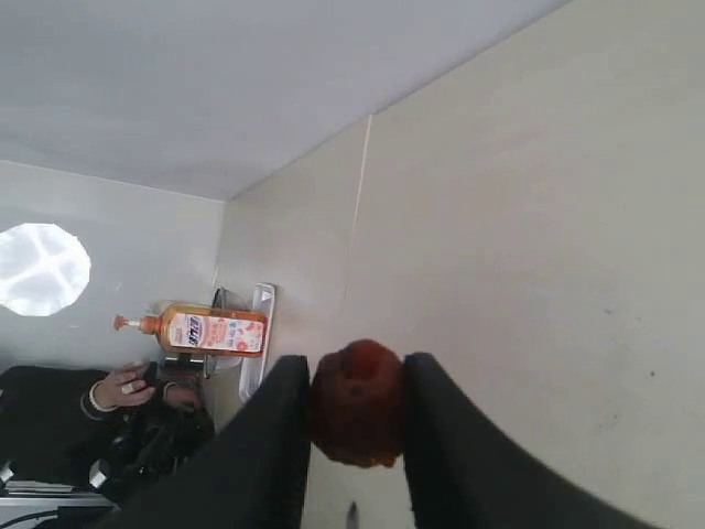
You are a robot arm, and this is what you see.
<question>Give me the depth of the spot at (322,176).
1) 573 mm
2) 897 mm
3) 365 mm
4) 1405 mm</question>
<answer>2)</answer>
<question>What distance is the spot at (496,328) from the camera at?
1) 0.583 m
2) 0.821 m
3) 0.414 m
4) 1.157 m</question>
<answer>3)</answer>
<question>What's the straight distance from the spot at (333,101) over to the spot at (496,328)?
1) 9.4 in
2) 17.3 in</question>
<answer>2)</answer>
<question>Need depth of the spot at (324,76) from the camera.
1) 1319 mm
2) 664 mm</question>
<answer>2)</answer>
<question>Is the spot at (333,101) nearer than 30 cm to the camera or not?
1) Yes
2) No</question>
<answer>2)</answer>
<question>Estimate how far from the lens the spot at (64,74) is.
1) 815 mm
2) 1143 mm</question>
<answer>1)</answer>
